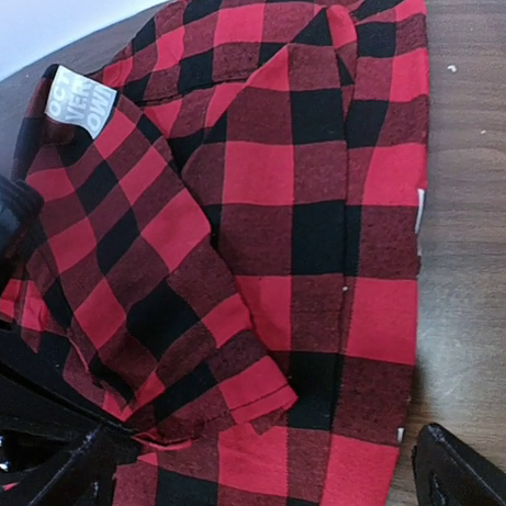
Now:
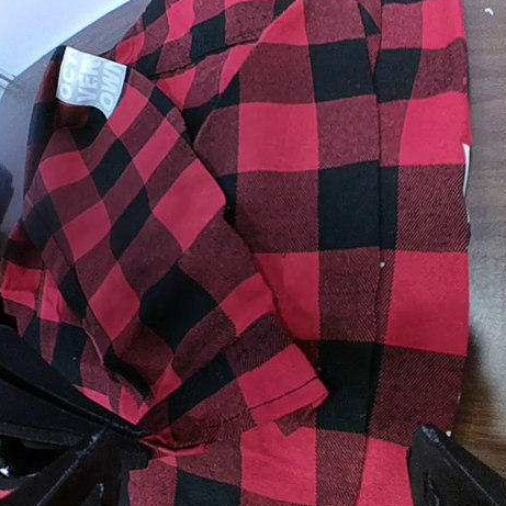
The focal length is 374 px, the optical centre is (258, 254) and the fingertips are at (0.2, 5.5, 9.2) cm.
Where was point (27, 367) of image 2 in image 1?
[32, 368]
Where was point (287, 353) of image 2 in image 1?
[262, 363]
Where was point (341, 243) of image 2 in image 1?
[311, 269]
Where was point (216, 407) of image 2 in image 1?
[199, 408]
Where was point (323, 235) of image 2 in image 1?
[295, 262]
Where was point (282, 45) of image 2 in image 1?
[267, 90]
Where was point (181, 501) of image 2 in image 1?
[162, 497]
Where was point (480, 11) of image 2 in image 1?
[443, 68]
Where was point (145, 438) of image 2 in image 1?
[136, 435]
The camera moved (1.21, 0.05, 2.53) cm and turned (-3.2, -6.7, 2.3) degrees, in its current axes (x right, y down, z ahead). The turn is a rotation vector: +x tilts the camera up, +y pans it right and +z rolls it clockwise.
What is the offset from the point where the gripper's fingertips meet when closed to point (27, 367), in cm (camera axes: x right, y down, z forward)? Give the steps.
In image 1: (32, 368)
Lens distortion: noticeable, but triangulation still works here
Without the rotation = (32, 368) rotated by (3.2, 6.7, -2.3) degrees = (95, 347)
Shift in x = 95 - 27 = 68 px
Pixels from centre = 95 - 258 = -163 px
Depth = (focal length * move right - pixels from centre * move ahead) / shift = (374 * 1.21 - (-163) * 2.53) / 68 = (452.54 - (-412.39)) / 68 = 864.93 / 68 = 12.7 cm
Right of the camera ~ -9.4 cm
Down from the camera ~ 4.6 cm
Offset = (right, down, depth) - fingertips = (-9.4, 4.6, 12.7) - (0.2, 5.5, 9.2) = (-9.6, -0.9, 3.5) cm
If I closed now, would that point be between the fingertips? no
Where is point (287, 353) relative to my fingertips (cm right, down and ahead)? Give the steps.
In image 1: (262, 363)
Lens distortion: small
Without the rotation = (262, 363) rotated by (3.2, 6.7, -2.3) degrees = (310, 340)
Shift in x = 310 - 287 = 23 px
Pixels from centre = 310 - 258 = 52 px
Depth = (focal length * move right - pixels from centre * move ahead) / shift = (374 * 1.21 - 52 * 2.53) / 23 = (452.54 - 131.56) / 23 = 320.98 / 23 = 14.0 cm
Right of the camera = (x - centre x) * depth / focal length = (287 - 258) * 14.0 / 374 = 1.1 cm
Down from the camera = (y - centre y) * depth / focal length = (353 - 254) * 14.0 / 374 = 3.7 cm
Offset = (right, down, depth) - fingertips = (1.1, 3.7, 14.0) - (0.2, 5.5, 9.2) = (0.9, -1.8, 4.8) cm
If I closed now, would that point be between the fingertips? no
